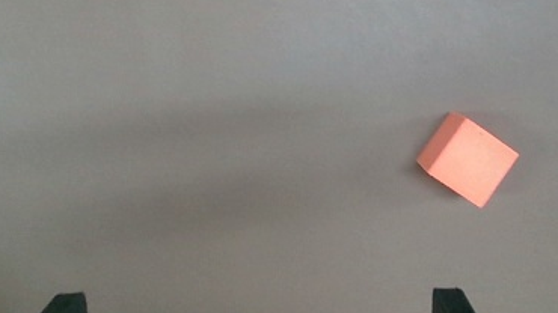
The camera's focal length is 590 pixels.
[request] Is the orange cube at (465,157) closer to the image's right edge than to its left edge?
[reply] Yes
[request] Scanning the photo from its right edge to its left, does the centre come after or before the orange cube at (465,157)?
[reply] After
